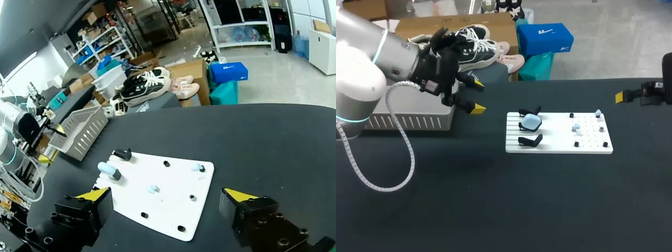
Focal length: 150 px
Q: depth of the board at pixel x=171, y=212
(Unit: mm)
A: 235 mm or so.
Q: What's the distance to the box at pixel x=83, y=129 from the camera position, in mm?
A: Close to 492 mm.
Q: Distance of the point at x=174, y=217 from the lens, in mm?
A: The point at x=174, y=217 sits about 227 mm away.
